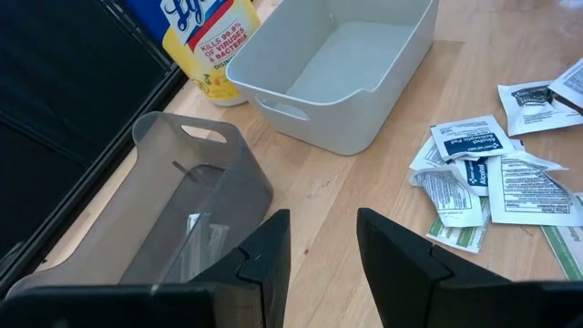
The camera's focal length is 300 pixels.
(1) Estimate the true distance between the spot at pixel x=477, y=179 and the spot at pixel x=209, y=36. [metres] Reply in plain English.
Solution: My estimate is 0.269 meters.
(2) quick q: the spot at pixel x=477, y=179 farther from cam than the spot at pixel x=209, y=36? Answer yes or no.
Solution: no
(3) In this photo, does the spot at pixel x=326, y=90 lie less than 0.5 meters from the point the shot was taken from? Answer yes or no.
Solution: yes
